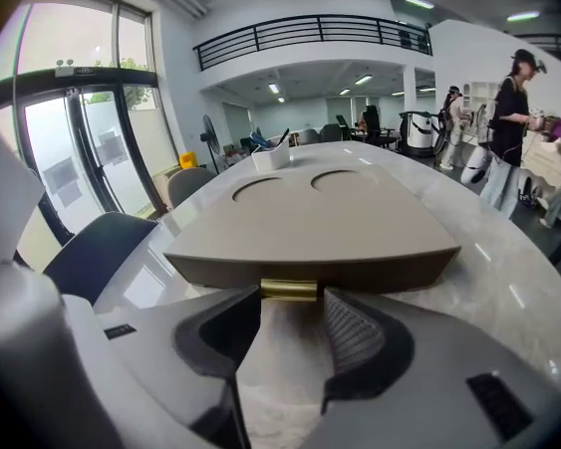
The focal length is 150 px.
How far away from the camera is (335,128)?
2.383 metres

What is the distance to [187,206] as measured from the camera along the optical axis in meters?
0.352

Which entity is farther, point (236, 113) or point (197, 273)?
point (236, 113)

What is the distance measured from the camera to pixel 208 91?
116.57 inches

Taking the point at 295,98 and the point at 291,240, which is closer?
the point at 291,240

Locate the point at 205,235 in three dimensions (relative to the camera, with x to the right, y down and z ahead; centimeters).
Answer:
(-6.7, 1.0, 12.8)

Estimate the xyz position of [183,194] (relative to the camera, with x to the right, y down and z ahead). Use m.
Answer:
(-0.384, -0.113, 0.534)

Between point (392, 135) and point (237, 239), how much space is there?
13.020 ft

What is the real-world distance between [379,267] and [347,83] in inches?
254.79

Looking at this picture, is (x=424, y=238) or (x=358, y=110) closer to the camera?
(x=424, y=238)

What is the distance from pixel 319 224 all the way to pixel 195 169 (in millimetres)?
714

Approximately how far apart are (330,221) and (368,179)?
0.097 metres

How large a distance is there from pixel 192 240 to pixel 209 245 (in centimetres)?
2.5

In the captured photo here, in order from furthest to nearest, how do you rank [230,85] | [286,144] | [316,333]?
[230,85] → [286,144] → [316,333]

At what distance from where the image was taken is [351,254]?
7.9 cm

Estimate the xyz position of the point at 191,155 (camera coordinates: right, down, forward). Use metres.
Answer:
(-1.770, -1.318, 2.558)

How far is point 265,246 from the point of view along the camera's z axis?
0.102 meters

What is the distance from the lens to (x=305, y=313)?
0.346 ft

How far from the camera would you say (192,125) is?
2651 millimetres

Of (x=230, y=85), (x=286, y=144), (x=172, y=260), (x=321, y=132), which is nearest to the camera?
(x=172, y=260)

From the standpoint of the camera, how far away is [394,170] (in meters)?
0.281

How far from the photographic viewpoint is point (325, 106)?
4983 mm

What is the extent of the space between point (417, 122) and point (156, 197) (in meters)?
5.321
